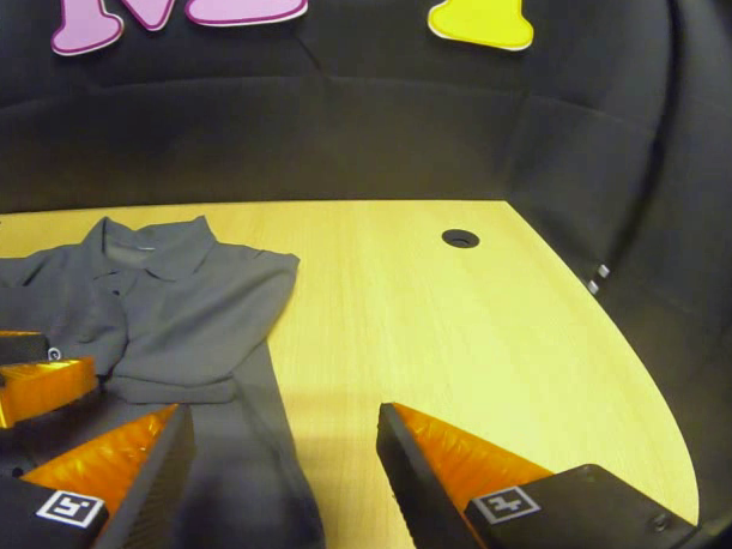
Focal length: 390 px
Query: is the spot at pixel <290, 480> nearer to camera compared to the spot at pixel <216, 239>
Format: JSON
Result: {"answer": true}
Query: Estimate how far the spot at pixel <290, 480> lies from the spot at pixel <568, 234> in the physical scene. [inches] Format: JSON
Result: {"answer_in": 26.3}
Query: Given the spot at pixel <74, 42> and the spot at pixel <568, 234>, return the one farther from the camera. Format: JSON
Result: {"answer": "spot at pixel <568, 234>"}
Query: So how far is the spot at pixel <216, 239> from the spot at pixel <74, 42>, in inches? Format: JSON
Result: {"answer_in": 15.7}
